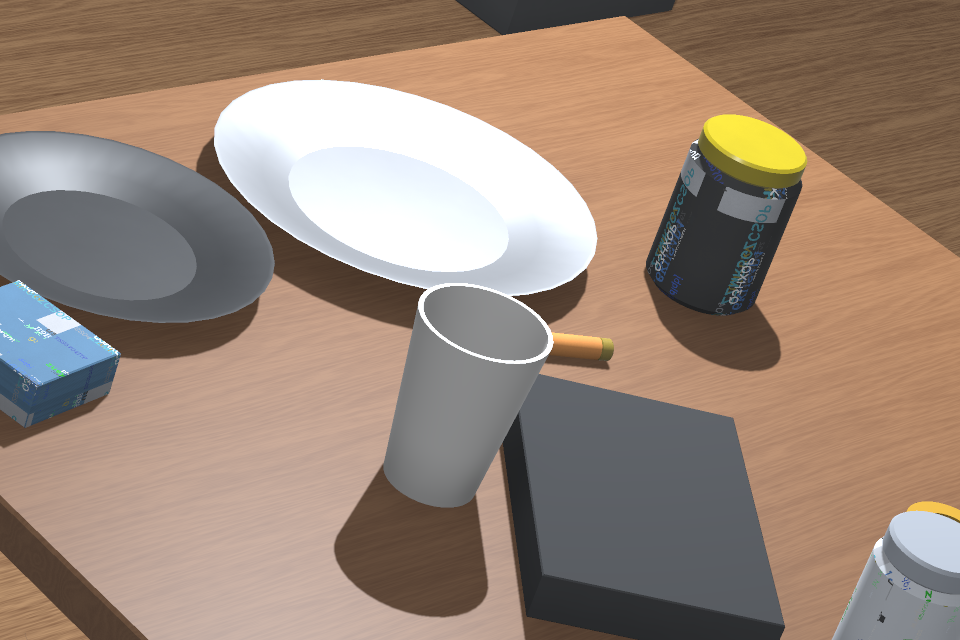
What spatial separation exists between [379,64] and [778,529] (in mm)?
548

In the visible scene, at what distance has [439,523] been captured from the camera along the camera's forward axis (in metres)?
1.84

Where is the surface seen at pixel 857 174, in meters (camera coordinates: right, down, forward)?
(0.523, -0.202, 4.441)

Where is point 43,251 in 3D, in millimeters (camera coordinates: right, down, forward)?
(-266, -42, 1955)

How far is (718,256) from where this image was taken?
83.74 inches

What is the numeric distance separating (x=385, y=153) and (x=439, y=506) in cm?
41.0

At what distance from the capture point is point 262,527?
1.79m

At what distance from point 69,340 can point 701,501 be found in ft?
1.25

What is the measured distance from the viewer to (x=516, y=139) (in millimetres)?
2290

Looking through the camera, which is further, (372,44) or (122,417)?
(372,44)

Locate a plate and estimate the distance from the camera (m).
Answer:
(404, 187), 2.168 m

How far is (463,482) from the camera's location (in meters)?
1.85

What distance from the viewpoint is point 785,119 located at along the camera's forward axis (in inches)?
178.03

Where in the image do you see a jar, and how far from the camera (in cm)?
(727, 215), 211.2 cm

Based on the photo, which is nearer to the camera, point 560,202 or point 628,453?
point 628,453

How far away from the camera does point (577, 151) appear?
230.3 centimetres

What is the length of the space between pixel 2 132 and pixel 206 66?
2.05 metres

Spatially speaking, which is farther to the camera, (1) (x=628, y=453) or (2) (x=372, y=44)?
(2) (x=372, y=44)

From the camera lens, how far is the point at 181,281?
1.98 metres
